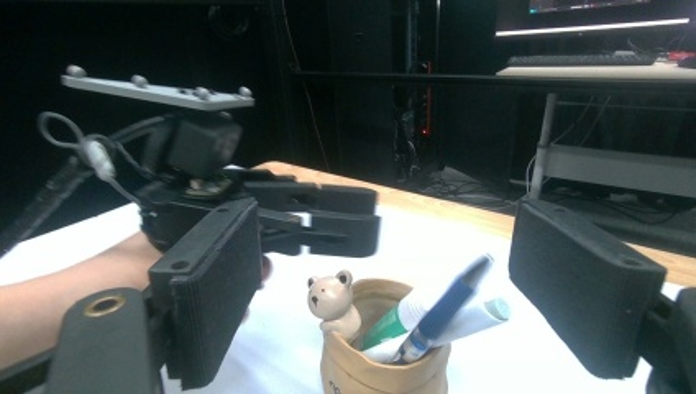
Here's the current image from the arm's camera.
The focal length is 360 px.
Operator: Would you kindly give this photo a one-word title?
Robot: Workspace
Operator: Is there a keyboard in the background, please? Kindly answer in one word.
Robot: Yes
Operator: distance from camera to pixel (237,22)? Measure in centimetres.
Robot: 131.9 centimetres
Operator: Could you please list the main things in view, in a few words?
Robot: Grippers, arm, bear cup, pens, table, keyboard
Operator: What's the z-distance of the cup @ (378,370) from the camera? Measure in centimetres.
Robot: 18.8 centimetres
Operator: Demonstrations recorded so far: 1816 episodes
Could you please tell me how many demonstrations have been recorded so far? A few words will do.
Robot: 1816 episodes
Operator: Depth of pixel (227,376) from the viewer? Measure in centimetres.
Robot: 27.3 centimetres
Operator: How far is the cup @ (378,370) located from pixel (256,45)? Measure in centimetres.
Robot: 145.8 centimetres
